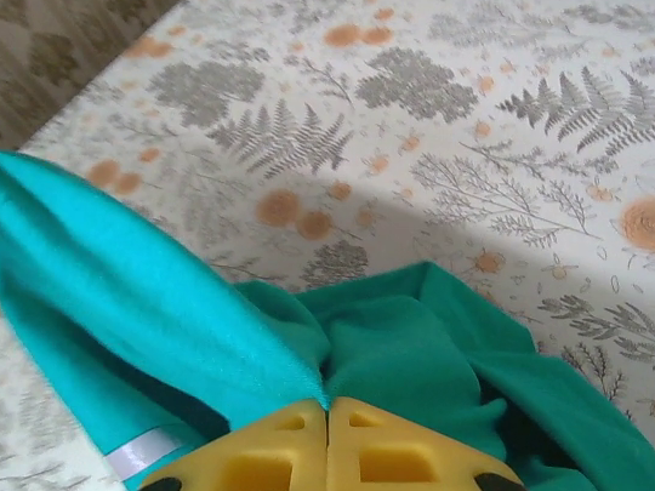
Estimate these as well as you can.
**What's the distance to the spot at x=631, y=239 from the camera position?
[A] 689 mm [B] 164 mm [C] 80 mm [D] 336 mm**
D

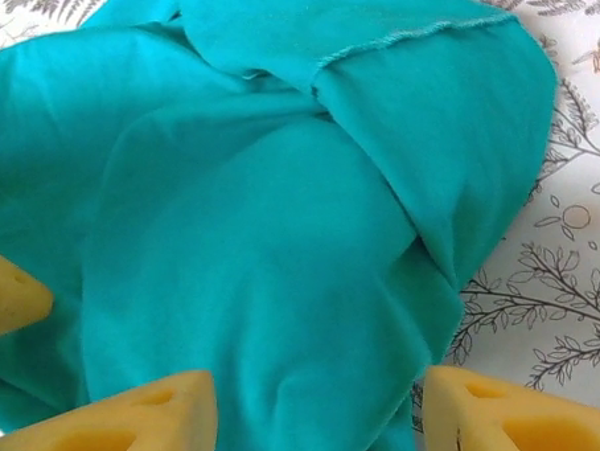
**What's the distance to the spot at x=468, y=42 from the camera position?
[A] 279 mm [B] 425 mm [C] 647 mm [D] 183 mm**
D

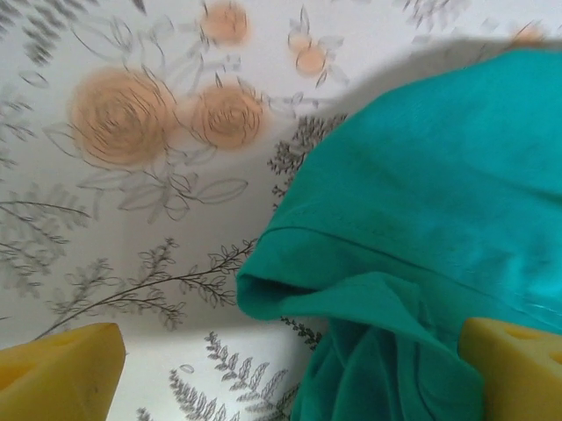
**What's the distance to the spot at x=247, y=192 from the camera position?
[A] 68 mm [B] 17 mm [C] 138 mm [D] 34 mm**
C

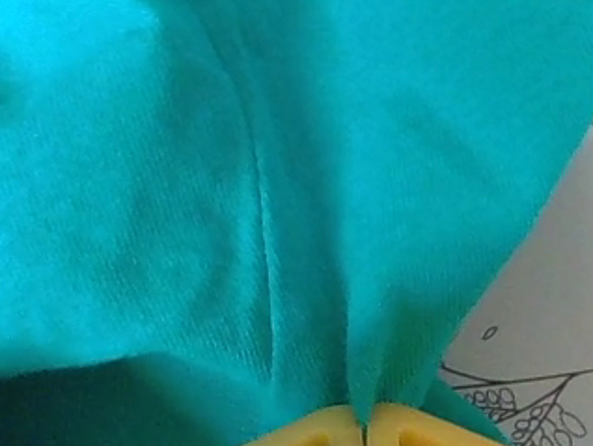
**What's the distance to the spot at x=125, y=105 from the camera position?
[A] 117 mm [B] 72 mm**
A

